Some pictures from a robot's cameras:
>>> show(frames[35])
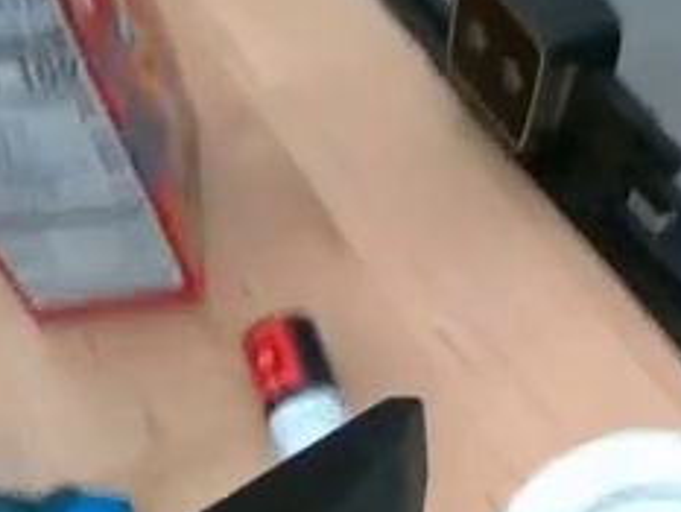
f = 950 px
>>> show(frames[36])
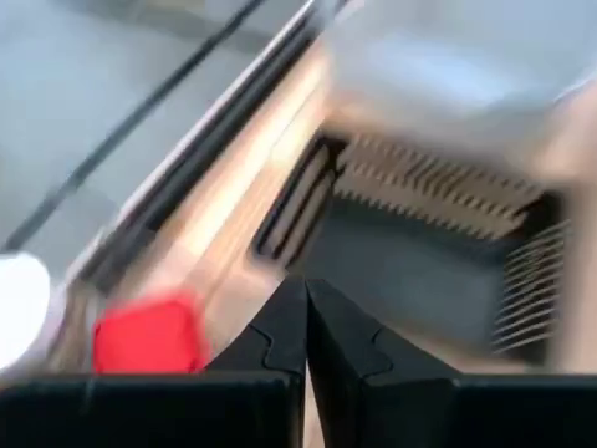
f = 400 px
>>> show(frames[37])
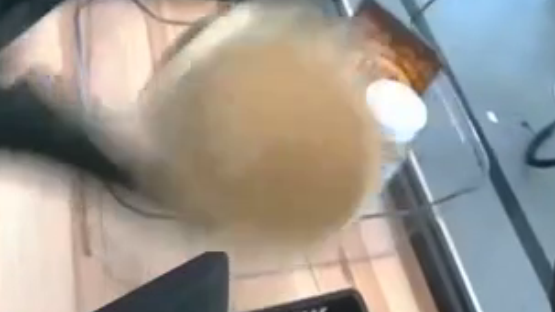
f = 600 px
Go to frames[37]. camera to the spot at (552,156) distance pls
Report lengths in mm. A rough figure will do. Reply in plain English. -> 1918 millimetres.
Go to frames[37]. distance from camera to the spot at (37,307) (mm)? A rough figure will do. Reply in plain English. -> 363 millimetres, roughly.
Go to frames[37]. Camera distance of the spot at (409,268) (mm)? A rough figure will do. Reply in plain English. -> The depth is 458 millimetres.
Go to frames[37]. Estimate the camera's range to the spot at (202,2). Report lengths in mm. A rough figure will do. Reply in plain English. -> Looks like 569 millimetres.
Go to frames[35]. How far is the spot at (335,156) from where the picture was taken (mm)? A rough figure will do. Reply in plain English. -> Around 293 millimetres.
